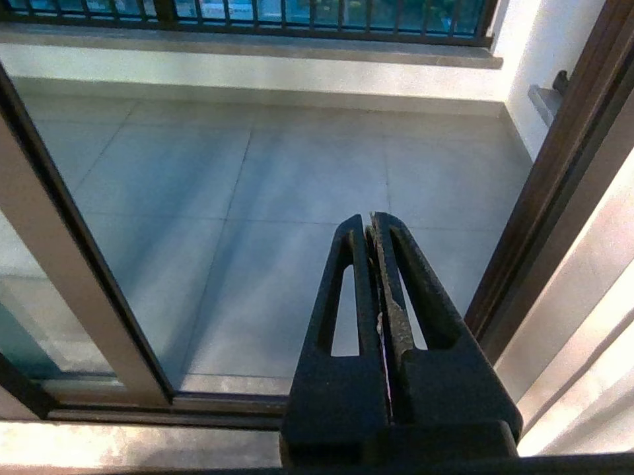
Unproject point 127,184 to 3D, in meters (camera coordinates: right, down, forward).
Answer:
(-0.720, -0.202, 1.643)

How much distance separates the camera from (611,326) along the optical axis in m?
0.47

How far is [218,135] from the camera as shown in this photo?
6.110 feet

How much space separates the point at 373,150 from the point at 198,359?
1099 millimetres

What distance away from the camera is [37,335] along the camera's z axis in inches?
38.79

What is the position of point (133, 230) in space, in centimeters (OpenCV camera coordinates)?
(-63.1, -2.4, 148.7)

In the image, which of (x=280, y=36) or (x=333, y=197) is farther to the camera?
(x=280, y=36)

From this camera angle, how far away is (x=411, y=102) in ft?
6.71

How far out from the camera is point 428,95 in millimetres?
2024

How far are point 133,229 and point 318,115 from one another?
3.216ft

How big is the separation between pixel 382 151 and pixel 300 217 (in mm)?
523

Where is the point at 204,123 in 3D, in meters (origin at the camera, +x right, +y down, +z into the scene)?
(-0.501, -0.510, 1.924)

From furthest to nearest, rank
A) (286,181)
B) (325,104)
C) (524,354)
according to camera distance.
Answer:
(325,104) > (286,181) > (524,354)

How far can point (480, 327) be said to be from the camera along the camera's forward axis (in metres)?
0.74

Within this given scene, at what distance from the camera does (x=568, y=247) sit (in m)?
0.50

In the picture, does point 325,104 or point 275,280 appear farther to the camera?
point 325,104

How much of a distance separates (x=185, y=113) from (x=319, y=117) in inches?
24.48

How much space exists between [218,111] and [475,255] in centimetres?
132.9

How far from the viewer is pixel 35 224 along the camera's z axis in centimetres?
63.5

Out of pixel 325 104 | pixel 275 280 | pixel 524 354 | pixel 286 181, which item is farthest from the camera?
pixel 325 104

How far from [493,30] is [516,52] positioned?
15.2 centimetres

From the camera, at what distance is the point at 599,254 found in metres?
0.46

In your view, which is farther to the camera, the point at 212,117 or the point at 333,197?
the point at 212,117
